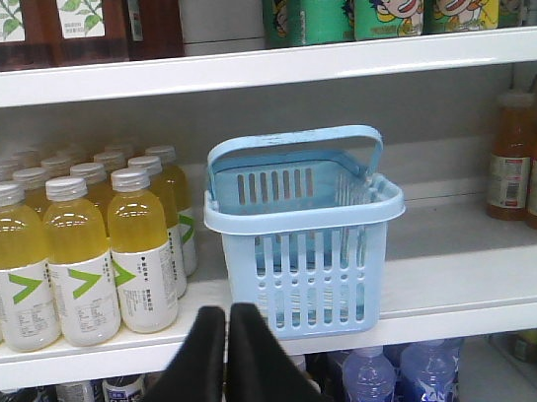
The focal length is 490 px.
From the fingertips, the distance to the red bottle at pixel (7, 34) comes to eighteen inches.
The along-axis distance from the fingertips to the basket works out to twelve inches.
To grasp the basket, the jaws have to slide right.
